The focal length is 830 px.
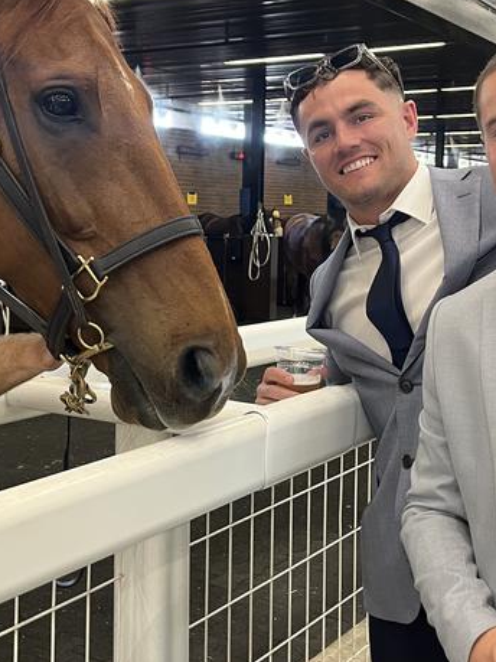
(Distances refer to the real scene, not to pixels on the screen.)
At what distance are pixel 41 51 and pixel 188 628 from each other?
3.09ft

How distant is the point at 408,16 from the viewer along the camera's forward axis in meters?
7.91

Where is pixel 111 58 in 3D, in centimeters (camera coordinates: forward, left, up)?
(137, 23, 46)

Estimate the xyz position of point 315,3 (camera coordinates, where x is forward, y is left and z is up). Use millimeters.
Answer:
(7715, -640, 3121)

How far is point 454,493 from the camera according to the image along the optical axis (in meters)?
1.19

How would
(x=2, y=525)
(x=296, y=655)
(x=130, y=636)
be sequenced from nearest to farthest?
1. (x=2, y=525)
2. (x=130, y=636)
3. (x=296, y=655)

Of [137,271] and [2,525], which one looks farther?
[137,271]

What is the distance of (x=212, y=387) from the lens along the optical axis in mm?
1231

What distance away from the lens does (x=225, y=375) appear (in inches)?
48.9

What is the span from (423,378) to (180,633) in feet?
1.73

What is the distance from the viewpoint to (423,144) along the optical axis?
21909 mm

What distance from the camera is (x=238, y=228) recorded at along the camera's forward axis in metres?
11.9

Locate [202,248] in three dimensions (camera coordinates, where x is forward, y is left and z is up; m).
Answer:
(1.37, 0.08, 0.14)

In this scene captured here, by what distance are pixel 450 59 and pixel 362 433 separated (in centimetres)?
1046

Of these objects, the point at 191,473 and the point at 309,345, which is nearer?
the point at 191,473

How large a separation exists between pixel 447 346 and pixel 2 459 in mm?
4758

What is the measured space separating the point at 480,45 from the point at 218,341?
9.28 meters

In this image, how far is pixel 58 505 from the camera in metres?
0.83

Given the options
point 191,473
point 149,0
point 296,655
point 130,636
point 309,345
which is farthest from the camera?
point 149,0

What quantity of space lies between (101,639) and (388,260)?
2.32m

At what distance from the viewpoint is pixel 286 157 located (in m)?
20.1

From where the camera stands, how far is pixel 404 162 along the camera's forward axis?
61.9 inches

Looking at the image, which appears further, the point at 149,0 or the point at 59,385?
the point at 149,0
